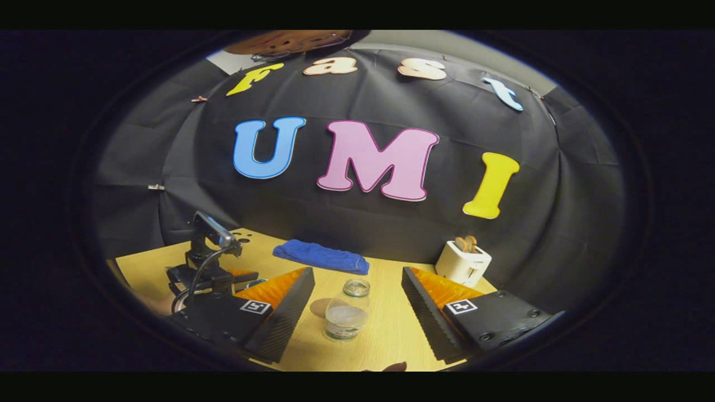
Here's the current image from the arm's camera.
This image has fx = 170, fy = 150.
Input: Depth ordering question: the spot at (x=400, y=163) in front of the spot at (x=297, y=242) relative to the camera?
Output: Yes.
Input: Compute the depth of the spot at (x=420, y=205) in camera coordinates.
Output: Around 57.5 centimetres.
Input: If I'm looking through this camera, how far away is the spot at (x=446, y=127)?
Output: Around 44.6 centimetres.
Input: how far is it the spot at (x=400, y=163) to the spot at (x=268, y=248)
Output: Around 65.5 centimetres.
